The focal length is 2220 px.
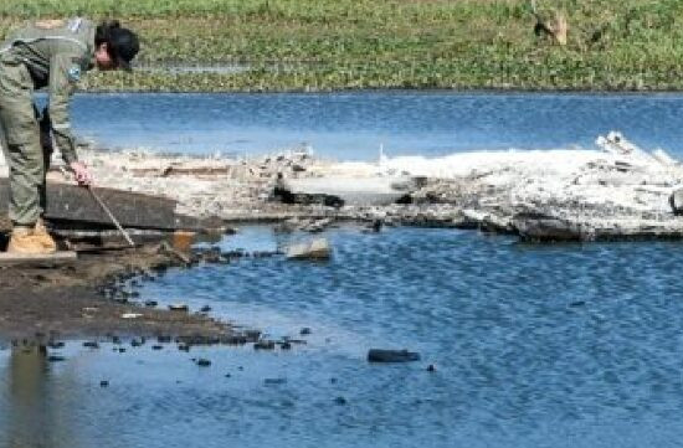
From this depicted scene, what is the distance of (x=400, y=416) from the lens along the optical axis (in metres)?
10.3

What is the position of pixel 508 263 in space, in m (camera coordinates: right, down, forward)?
(1.09, 0.26, 14.49)

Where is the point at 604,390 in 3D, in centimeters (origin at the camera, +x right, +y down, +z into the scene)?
(129, 82, 1097)

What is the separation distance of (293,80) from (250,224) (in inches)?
494

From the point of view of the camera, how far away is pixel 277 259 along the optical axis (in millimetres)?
14429

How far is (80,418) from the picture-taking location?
395 inches

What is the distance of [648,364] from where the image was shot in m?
11.6

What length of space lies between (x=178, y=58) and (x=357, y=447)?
23648mm

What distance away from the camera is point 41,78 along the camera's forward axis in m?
13.6

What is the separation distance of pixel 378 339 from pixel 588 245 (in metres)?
3.45

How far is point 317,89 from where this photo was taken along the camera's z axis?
27.5 m

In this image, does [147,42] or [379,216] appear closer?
[379,216]

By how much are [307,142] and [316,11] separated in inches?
798

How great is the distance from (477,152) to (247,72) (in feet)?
34.5

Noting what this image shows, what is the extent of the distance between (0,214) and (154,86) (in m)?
13.0

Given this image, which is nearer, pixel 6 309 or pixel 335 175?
pixel 6 309

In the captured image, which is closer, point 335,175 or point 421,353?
point 421,353

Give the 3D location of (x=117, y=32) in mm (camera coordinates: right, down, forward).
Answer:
(-1314, -1121, 12937)

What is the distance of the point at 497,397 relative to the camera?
10.8 metres

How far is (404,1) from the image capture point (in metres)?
45.6

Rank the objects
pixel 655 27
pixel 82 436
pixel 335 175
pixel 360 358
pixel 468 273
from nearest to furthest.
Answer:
pixel 82 436
pixel 360 358
pixel 468 273
pixel 335 175
pixel 655 27

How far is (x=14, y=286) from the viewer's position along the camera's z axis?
1310 cm

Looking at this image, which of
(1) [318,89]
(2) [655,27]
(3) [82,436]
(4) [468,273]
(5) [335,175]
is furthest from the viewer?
(2) [655,27]
